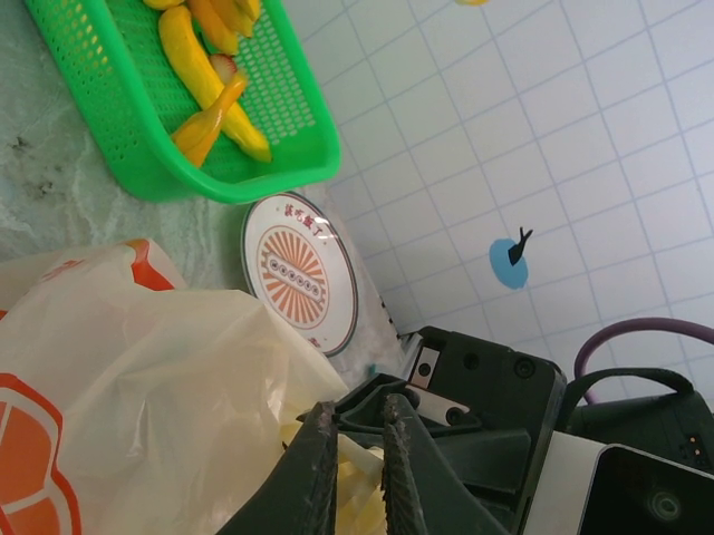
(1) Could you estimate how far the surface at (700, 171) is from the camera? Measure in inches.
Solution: 21.4
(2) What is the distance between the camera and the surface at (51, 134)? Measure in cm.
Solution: 32.0
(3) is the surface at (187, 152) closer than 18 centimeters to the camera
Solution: no
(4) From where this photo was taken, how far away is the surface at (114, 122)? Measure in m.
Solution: 0.316
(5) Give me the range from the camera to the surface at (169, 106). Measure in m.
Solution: 0.420
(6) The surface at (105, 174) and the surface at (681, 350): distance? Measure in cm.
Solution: 75.2
